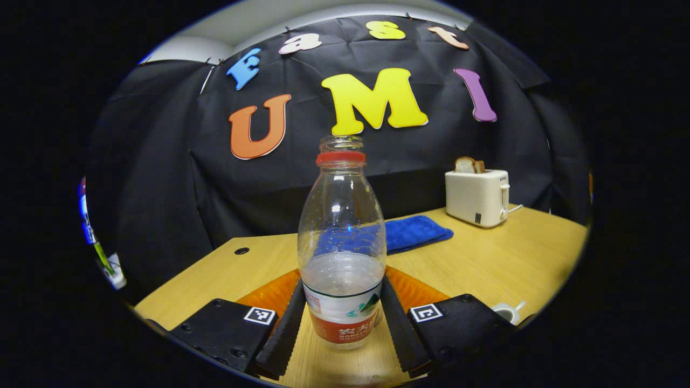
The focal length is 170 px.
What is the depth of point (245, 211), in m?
0.58
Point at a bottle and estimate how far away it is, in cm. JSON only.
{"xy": [341, 230], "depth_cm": 9.0}
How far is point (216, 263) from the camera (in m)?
0.34
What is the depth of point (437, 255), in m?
0.29
